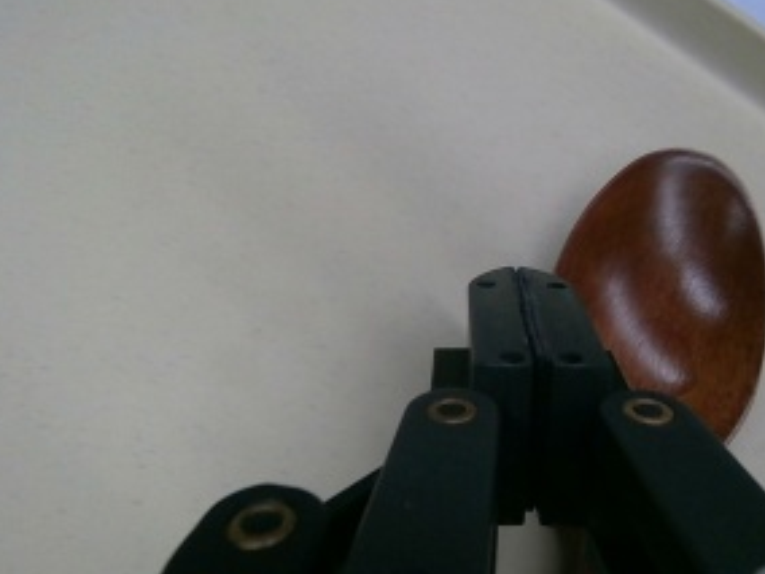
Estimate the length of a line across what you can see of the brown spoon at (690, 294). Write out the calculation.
True size ≈ 4.4 cm
Endpoints: (617, 179), (753, 392)
Apparent size = √((753 - 617)² + (392 - 179)²) = 253 px
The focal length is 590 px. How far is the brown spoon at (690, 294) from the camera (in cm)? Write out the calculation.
Depth = focal length · true size / apparent size = 590 · 4.4 / 253 = 10.3 cm
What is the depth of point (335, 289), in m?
0.12
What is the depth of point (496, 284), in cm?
9.9
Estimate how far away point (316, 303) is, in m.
0.12
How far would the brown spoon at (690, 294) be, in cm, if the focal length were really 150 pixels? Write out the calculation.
Depth = focal length · true size / apparent size = 150 · 4.4 / 253 = 2.6 cm
